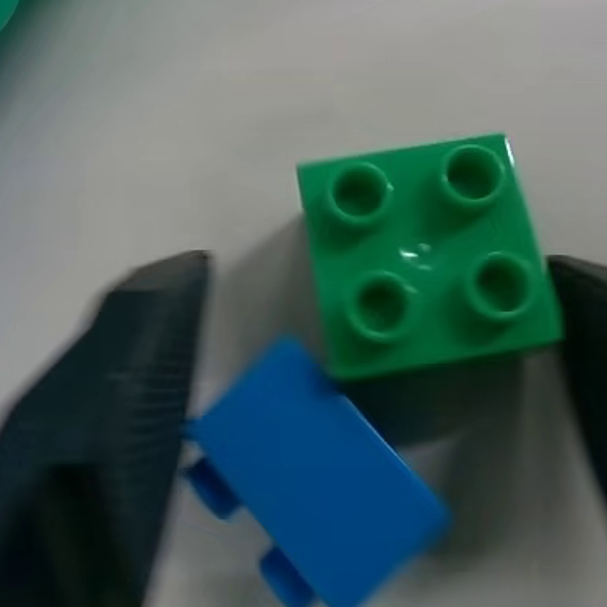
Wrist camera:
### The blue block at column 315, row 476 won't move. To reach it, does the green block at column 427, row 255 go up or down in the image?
Down

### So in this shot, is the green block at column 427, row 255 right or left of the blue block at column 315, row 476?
Right

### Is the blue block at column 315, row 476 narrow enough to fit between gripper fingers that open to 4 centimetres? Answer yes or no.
Yes

